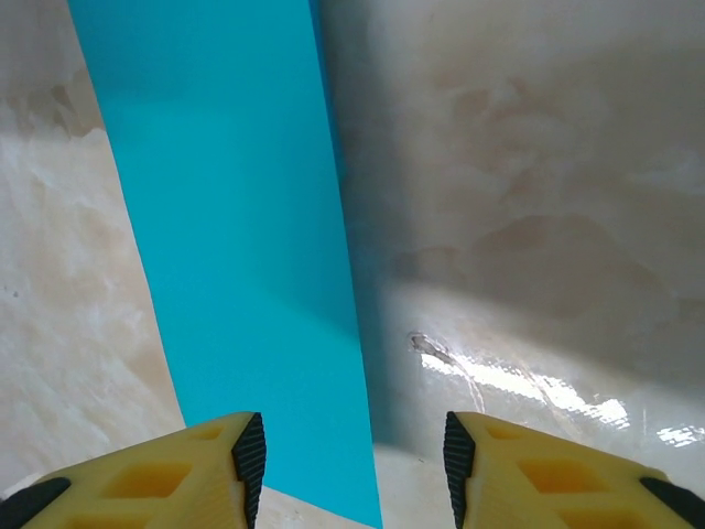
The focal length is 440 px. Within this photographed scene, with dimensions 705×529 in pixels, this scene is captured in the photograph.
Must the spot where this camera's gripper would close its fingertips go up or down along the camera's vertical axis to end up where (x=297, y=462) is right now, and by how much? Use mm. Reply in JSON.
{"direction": "down", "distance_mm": 31}

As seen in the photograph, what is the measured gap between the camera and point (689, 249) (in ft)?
0.31

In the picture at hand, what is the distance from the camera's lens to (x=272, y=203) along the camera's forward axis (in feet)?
0.42

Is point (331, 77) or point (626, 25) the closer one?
point (626, 25)

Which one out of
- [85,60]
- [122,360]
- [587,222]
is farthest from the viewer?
[122,360]

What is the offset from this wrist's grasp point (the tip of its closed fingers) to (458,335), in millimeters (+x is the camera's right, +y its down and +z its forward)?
(30, -16, 30)

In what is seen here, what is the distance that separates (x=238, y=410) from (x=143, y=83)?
119 millimetres

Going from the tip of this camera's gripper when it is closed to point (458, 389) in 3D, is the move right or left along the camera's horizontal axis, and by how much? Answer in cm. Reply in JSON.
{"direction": "right", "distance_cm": 3.1}

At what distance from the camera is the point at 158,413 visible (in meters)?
0.20

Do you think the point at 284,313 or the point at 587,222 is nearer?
the point at 587,222

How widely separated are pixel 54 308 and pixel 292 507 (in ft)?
0.52

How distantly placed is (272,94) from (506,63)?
0.06 metres

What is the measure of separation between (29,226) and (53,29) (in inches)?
3.76

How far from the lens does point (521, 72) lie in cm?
10.1

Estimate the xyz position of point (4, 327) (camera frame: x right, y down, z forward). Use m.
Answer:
(-0.205, 0.034, 0.252)

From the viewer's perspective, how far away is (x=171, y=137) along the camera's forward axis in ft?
0.47

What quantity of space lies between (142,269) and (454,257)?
0.13 m

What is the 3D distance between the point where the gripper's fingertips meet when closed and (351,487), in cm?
6.1

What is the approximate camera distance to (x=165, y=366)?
0.19 meters

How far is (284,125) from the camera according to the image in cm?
12.0

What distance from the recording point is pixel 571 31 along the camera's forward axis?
9.5cm

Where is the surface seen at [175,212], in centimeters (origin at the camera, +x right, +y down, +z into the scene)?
(-6.2, -2.0, 15.0)

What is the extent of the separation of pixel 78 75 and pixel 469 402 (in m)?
0.19

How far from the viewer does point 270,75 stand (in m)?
0.12

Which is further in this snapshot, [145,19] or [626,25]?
[145,19]

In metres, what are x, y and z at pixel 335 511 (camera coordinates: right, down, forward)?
(-0.006, 0.086, 0.153)

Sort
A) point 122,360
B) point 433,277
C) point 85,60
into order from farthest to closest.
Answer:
point 122,360
point 85,60
point 433,277
